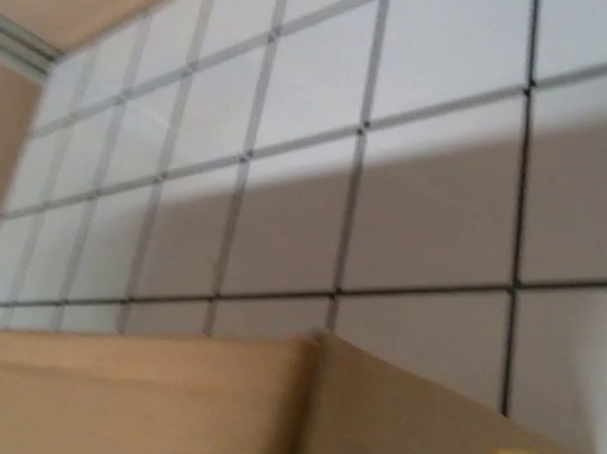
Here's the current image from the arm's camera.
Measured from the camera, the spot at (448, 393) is 14.7 cm away.
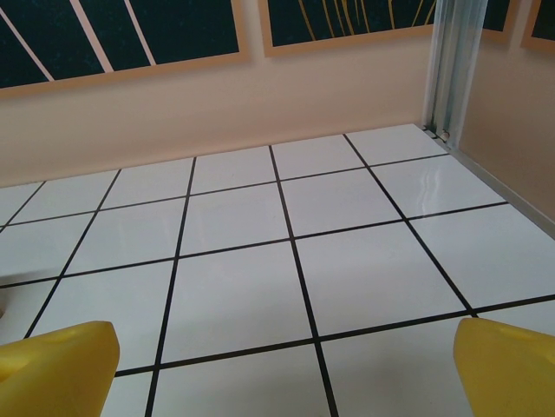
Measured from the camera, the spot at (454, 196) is 31.5 cm away.
